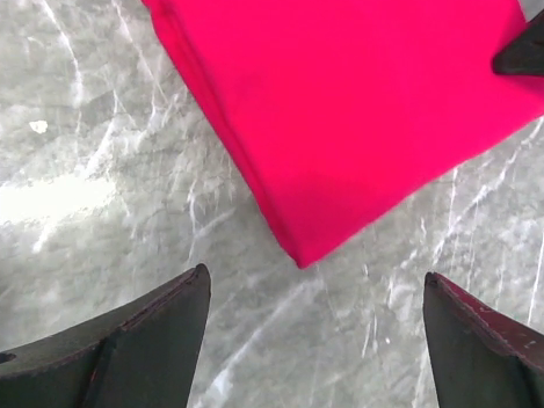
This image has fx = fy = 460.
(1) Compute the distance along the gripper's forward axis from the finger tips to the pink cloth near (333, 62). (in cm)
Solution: 17.4 cm.
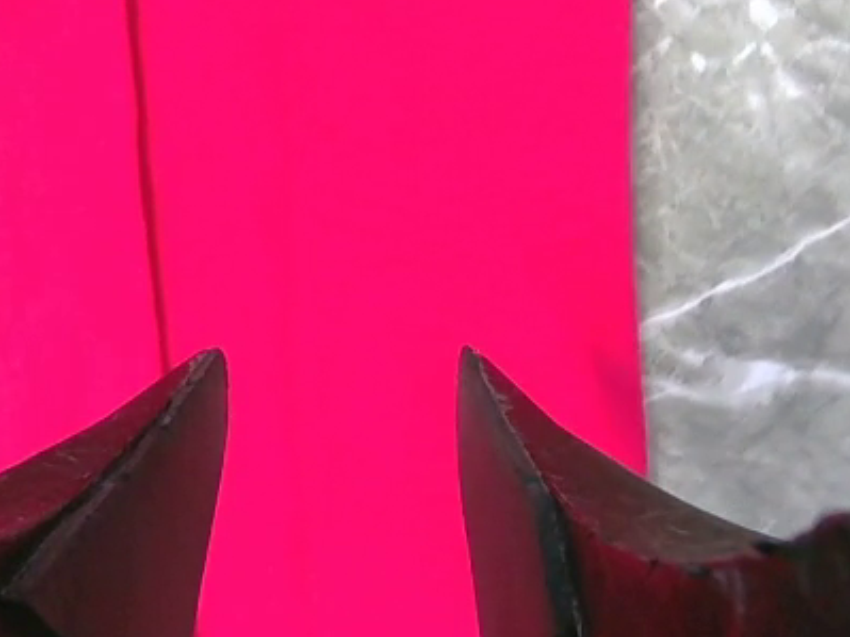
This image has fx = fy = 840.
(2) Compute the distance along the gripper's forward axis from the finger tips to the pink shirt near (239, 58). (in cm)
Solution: 11.9 cm.
